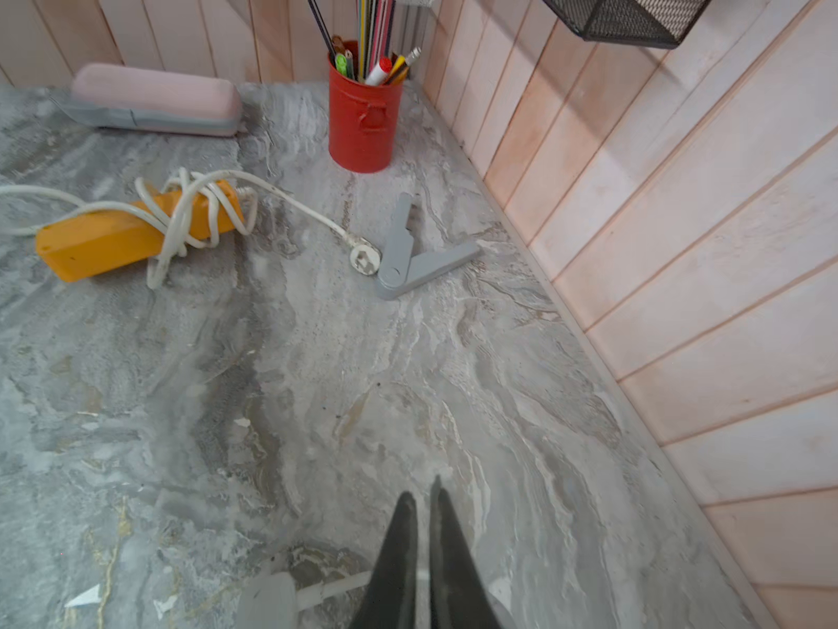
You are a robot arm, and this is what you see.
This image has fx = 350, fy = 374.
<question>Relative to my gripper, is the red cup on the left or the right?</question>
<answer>left</answer>
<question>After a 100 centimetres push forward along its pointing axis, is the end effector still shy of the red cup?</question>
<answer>no</answer>
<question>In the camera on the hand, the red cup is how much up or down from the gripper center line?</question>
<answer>up by 10.2 centimetres</answer>
